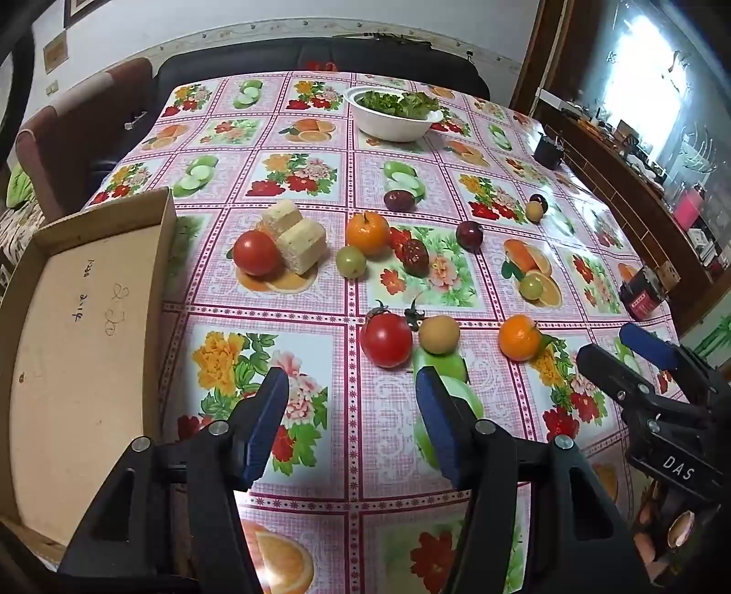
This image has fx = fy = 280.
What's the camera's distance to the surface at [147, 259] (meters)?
0.198 m
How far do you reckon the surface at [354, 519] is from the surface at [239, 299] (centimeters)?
16.4 cm
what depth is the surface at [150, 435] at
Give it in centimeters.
10.6 cm
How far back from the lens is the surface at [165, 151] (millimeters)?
305 mm
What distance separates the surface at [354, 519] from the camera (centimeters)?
11.9 cm
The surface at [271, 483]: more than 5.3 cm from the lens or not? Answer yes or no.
Yes
